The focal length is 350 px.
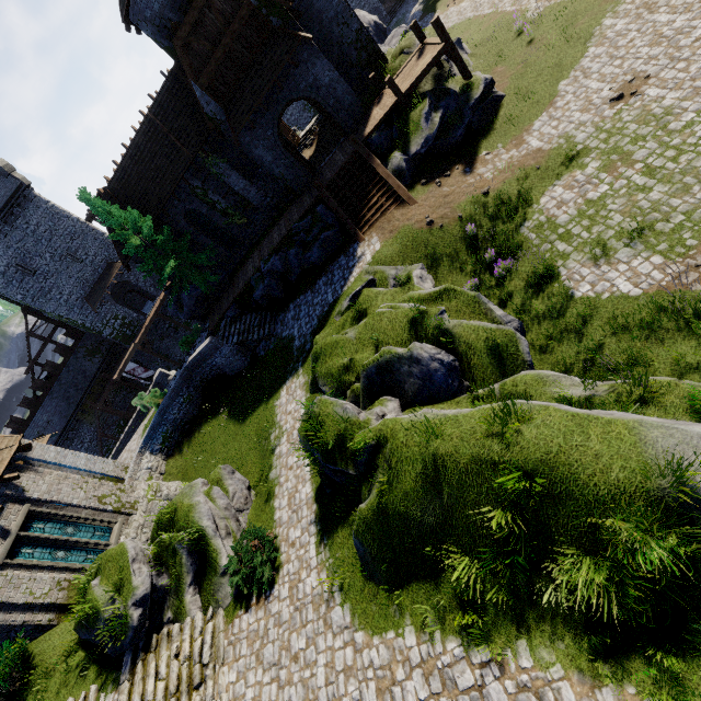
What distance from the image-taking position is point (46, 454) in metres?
19.1

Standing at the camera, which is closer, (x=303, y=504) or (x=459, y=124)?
(x=303, y=504)

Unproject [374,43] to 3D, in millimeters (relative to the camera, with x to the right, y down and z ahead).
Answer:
(1384, -18052, 20594)

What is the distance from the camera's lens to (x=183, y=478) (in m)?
20.6

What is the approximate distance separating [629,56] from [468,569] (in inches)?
747

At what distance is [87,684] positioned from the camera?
1131cm

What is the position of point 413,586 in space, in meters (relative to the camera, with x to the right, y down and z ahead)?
(1.36, 5.10, 7.57)

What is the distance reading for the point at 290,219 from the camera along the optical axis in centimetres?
2162

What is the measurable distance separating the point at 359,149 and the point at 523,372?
14942 millimetres

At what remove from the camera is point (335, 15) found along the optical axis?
1948cm

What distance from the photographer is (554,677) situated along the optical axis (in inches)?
212

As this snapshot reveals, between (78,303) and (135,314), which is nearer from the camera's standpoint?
(78,303)

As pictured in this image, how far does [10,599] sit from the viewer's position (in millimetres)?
12734

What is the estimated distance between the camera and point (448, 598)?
6.89 metres

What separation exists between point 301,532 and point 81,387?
37.4 meters

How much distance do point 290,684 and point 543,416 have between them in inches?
349

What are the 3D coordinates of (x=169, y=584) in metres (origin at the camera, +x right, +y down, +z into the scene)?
(-6.17, 7.96, 11.93)

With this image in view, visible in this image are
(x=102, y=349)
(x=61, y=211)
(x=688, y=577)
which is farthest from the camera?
(x=102, y=349)

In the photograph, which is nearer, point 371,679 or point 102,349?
point 371,679

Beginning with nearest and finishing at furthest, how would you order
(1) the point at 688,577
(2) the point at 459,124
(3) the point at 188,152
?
(1) the point at 688,577 → (2) the point at 459,124 → (3) the point at 188,152

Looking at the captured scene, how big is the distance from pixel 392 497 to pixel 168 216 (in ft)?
78.8

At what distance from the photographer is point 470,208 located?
1528cm

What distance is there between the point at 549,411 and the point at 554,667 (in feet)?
13.2
